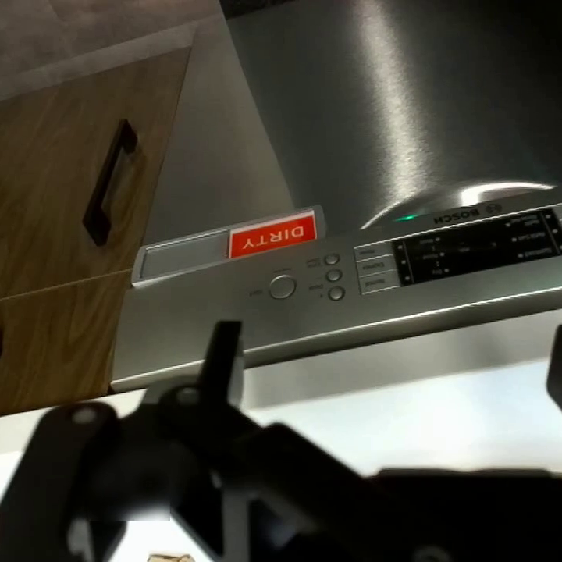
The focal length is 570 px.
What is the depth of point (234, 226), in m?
0.52
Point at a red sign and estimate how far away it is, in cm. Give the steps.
Pixel: (288, 231)
Edges: (229, 245), (315, 224)
Apparent size = sqrt((315 - 229)**2 + (245 - 224)**2) = 89 px
Actual size ~ 7.8 cm
Depth = focal length * actual size / apparent size = 570 * 7.8 / 89 = 50.0 cm
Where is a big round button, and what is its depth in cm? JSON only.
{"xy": [281, 286], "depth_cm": 45.0}
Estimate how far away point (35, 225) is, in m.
0.68
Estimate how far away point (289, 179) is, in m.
0.56
